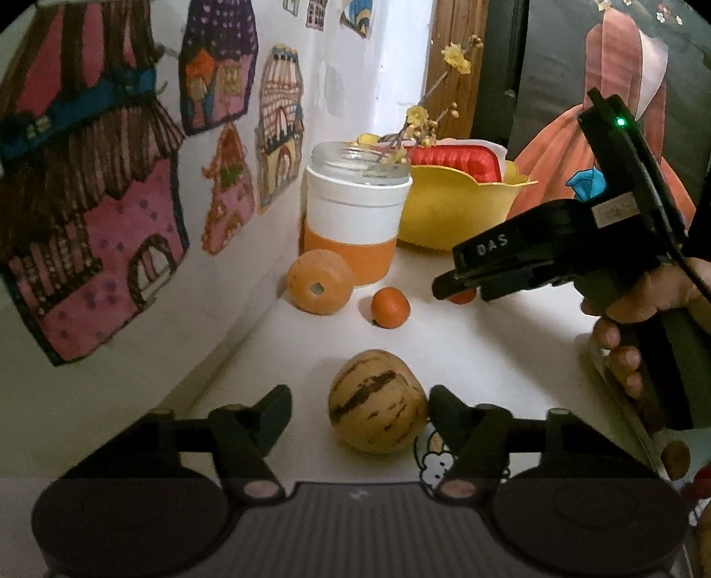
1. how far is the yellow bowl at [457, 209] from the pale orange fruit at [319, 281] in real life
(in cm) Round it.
The distance separating the pale orange fruit at [319, 281] and the yellow bowl at [457, 209] is roughly 15 cm.
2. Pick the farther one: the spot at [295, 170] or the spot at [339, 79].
Of the spot at [295, 170] and the spot at [339, 79], the more remote from the camera is the spot at [339, 79].
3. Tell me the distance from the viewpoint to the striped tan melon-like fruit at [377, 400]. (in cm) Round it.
The striped tan melon-like fruit at [377, 400] sits 14 cm from the camera.
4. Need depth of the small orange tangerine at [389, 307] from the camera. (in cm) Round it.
The small orange tangerine at [389, 307] appears at a camera distance of 23 cm.
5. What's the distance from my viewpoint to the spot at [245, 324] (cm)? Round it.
The distance from the camera to the spot at [245, 324] comes out to 21 cm.
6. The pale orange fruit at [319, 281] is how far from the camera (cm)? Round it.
The distance between the lens and the pale orange fruit at [319, 281] is 23 cm.
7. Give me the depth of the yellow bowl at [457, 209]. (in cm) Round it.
From the viewpoint of this photo, the yellow bowl at [457, 209] is 30 cm away.
